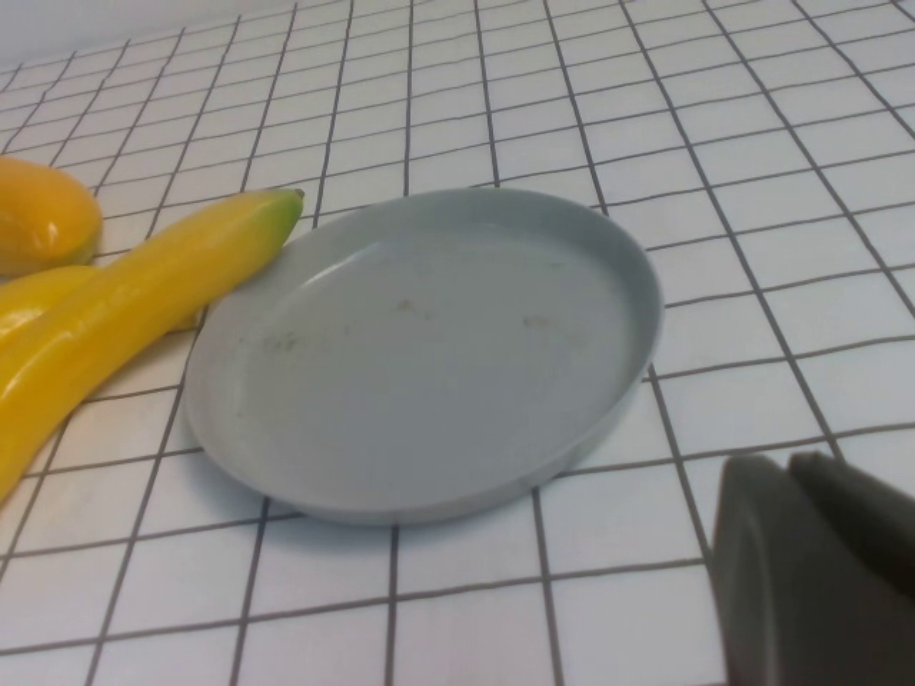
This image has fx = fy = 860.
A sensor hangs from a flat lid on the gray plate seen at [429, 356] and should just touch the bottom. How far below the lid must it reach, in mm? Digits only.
14
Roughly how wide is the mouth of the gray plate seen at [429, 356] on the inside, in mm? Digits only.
176
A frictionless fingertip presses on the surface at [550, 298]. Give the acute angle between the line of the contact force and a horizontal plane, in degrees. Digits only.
88
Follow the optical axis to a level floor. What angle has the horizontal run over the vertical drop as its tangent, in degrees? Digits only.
50
